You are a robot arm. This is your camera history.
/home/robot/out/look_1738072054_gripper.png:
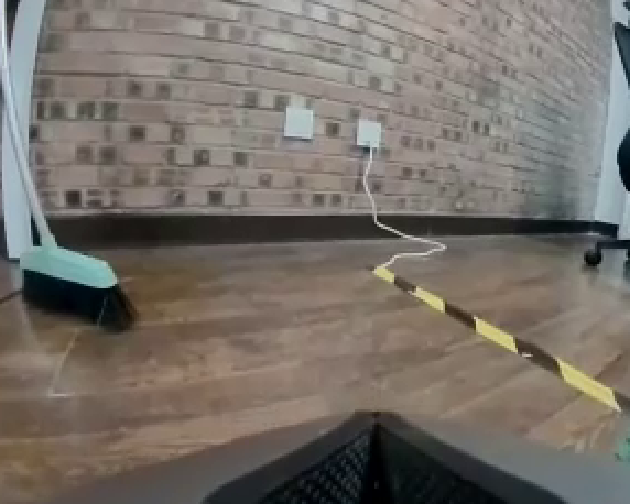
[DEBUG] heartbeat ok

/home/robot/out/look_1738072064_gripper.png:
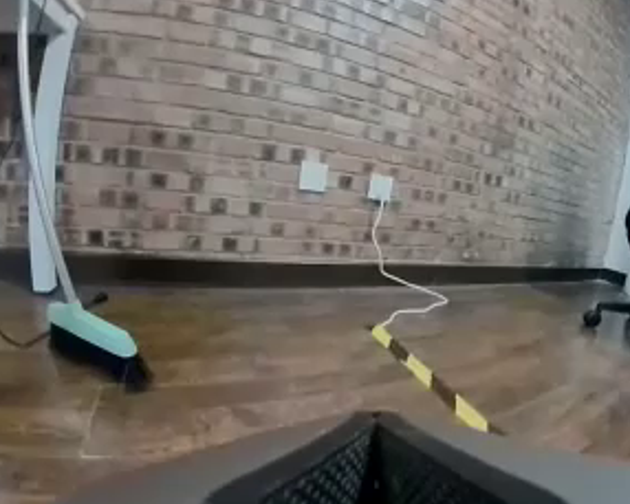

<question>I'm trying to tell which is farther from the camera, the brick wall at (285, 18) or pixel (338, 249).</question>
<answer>pixel (338, 249)</answer>
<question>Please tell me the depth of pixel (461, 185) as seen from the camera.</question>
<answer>1274 mm</answer>
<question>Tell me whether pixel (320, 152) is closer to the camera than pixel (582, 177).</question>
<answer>yes</answer>
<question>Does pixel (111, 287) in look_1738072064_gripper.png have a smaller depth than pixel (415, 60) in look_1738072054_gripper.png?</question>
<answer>yes</answer>
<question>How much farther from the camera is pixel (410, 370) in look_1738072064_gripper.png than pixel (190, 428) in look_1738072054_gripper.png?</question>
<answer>389 mm</answer>
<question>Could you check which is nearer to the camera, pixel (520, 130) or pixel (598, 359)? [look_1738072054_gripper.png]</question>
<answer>pixel (598, 359)</answer>
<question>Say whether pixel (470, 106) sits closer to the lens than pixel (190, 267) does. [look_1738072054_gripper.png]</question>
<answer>no</answer>
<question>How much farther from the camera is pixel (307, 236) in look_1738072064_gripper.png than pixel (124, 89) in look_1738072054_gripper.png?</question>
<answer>312 mm</answer>
